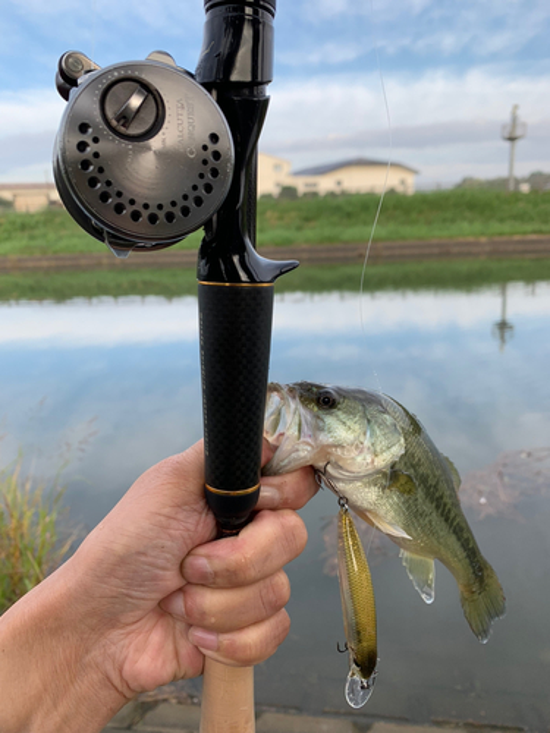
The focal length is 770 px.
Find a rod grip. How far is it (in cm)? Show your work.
Position in the image: (233, 392)
Edges: (231, 529), (236, 286)
Apparent size = √((236 - 231)² + (529 - 286)²) = 243 px
Physical size ≈ 10.6 cm
Distance from the camera = focal length · physical size / apparent size = 770 · 10.6 / 243 = 33.6 cm
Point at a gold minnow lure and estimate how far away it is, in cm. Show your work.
Position in the image: (357, 610)
Edges: (343, 500), (364, 702)
Apparent size = √((364 - 343)² + (702 - 500)²) = 203 px
Physical size ≈ 10.2 cm
Distance from the camera = focal length · physical size / apparent size = 770 · 10.2 / 203 = 38.7 cm
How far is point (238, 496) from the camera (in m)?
0.35
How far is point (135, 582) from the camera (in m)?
0.40
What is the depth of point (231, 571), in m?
0.38
